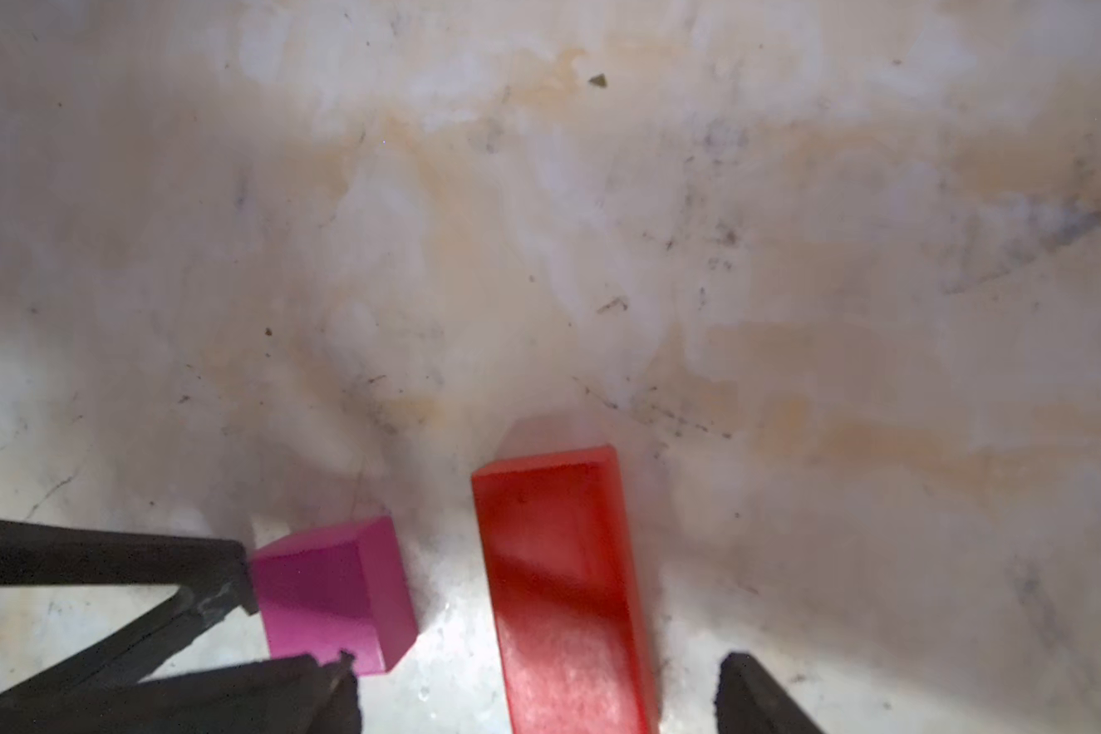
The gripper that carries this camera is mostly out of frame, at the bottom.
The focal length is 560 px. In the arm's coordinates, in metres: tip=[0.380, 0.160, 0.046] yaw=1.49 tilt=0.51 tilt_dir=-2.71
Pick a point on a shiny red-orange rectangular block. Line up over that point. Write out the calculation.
Shiny red-orange rectangular block: at (564, 613)
Where the gripper would land: (556, 653)
Error right in the picture ≈ 0.002 m
Error up in the picture ≈ 0.008 m
Picture right, in the arm's axes = (cos(yaw), sin(yaw)) = (cos(1.49), sin(1.49)) = (0.081, 0.997)
Picture up, in the arm's axes = (-sin(yaw), cos(yaw)) = (-0.997, 0.081)
Move = error right · picture right + error up · picture up = 0.002 · (0.081, 0.997) + 0.008 · (-0.997, 0.081) = (-0.008, 0.003) m
Target = tip + move = (0.380, 0.160) + (-0.008, 0.003) = (0.372, 0.163) m
Distance to move = √((-0.008)² + 0.003²) = 0.009 m
Lined up already (within 0.02 m)? 0.009 < 0.02, so yes
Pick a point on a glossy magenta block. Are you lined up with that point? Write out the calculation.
Glossy magenta block: at (332, 596)
Where the gripper would land: (556, 653)
Error right in the picture ≈ -0.052 m
Error up in the picture ≈ 0.006 m
Picture right, in the arm's axes = (cos(yaw), sin(yaw)) = (cos(1.49), sin(1.49)) = (0.081, 0.997)
Picture up, in the arm's axes = (-sin(yaw), cos(yaw)) = (-0.997, 0.081)
Move = error right · picture right + error up · picture up = -0.052 · (0.081, 0.997) + 0.006 · (-0.997, 0.081) = (-0.010, -0.051) m
Target = tip + move = (0.380, 0.160) + (-0.010, -0.051) = (0.370, 0.109) m
Distance to move = √((-0.010)² + (-0.051)²) = 0.052 m
Lined up (within 0.02 m)? 0.052 ≥ 0.02, so no
